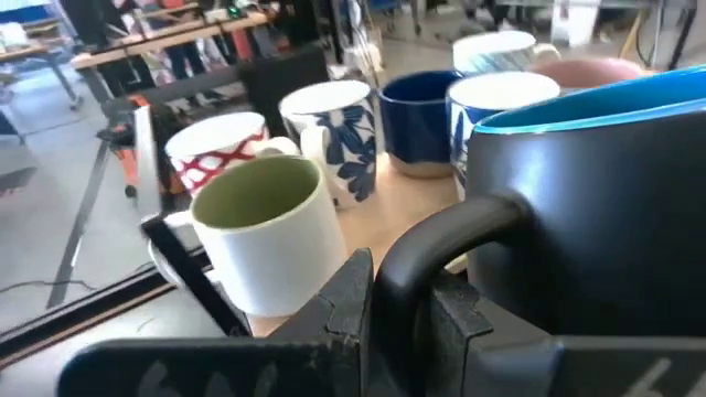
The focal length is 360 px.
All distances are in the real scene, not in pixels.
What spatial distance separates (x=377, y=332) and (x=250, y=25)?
2400 millimetres

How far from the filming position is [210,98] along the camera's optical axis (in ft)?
8.19

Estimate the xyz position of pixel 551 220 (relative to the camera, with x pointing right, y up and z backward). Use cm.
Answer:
(4.5, -0.4, -8.2)

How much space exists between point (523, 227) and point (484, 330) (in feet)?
0.12

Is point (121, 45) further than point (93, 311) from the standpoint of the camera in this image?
Yes

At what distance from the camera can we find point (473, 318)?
0.212 ft

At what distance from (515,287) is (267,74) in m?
2.43

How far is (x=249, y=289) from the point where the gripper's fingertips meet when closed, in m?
0.16

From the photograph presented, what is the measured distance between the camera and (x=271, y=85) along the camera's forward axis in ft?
7.67

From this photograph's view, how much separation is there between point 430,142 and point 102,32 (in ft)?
8.28

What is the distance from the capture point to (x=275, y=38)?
2.36 metres

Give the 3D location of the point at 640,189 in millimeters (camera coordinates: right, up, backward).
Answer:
(56, 3, -70)

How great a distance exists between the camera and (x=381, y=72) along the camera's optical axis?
3.06 metres

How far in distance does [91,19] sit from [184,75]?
567 mm

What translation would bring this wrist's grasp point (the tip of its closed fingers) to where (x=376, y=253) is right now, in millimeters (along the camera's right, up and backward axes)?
(8, -25, -201)

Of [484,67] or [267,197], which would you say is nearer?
[267,197]

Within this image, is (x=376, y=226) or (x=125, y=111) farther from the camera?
(x=125, y=111)

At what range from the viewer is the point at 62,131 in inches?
146.25

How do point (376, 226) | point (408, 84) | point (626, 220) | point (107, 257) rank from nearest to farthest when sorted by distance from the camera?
1. point (626, 220)
2. point (376, 226)
3. point (408, 84)
4. point (107, 257)

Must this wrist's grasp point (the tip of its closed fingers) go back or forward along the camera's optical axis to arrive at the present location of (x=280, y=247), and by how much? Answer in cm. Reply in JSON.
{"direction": "forward", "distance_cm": 11.5}

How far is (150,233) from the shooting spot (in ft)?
0.51

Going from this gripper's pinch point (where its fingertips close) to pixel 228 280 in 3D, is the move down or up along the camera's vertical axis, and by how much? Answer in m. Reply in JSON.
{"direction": "down", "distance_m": 0.035}

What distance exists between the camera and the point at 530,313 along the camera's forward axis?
92 mm

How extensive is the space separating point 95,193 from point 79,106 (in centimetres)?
215.3

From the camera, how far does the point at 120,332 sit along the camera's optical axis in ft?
1.12

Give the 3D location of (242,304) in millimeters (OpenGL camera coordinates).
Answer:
(-83, -75, -260)

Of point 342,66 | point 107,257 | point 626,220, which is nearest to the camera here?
point 626,220
